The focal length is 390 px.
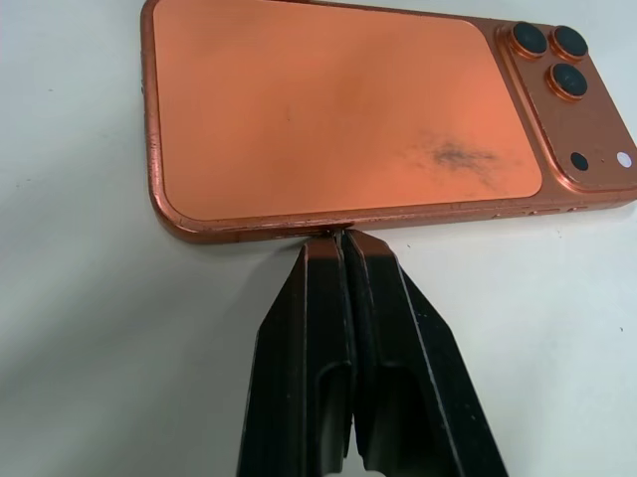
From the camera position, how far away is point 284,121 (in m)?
0.103

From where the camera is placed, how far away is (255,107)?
0.334 ft

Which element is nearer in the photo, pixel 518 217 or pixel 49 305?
pixel 49 305

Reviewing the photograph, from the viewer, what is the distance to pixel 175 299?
9.5 cm

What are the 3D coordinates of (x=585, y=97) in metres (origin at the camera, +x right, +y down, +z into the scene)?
(0.097, -0.050, 0.140)

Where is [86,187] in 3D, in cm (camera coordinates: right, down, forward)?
(-5.9, -1.3, 10.1)

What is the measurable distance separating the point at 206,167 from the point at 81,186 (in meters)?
0.036

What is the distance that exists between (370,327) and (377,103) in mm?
74

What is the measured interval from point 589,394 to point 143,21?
0.539ft

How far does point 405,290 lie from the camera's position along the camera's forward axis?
6.8 centimetres

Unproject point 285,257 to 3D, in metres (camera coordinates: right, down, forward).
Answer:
(-0.007, 0.005, 0.098)

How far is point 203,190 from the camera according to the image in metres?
0.091

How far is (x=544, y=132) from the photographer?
0.418ft

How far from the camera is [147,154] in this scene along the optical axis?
9.2 cm

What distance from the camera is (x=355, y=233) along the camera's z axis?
84 millimetres

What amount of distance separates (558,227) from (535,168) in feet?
0.084

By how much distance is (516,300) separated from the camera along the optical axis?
4.66 inches

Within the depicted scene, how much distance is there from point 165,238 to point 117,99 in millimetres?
43

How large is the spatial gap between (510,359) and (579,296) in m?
0.037

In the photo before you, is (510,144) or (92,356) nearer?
(92,356)
